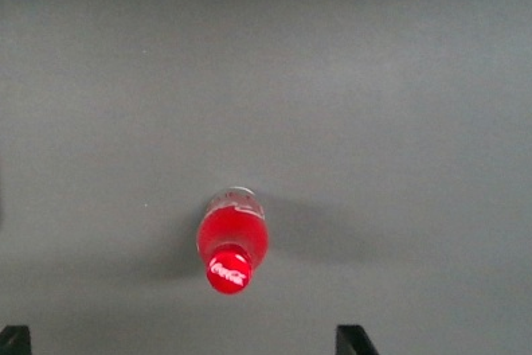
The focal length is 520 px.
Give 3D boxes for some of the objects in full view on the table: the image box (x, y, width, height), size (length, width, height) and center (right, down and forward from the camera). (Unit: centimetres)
red bottle: [197, 187, 72, 107]; [4.3, 3.8, 19.0]; [-2.3, 3.3, 38.5] cm

